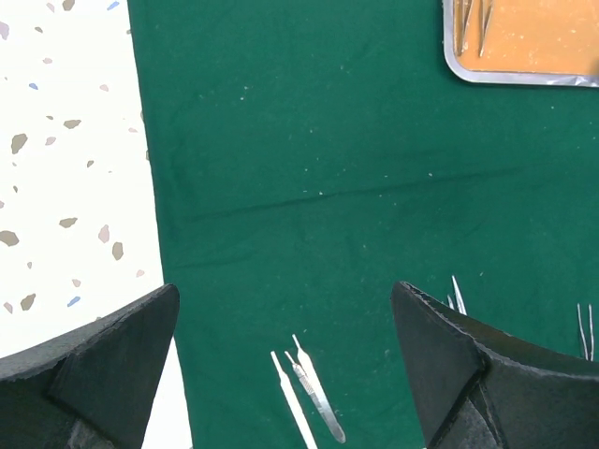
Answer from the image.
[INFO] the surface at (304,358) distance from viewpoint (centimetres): 40
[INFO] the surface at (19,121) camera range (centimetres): 39
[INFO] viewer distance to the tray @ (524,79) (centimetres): 43
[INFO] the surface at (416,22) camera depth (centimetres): 43
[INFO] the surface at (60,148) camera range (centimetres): 39
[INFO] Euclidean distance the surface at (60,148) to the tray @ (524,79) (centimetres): 53
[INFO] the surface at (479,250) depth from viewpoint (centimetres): 42
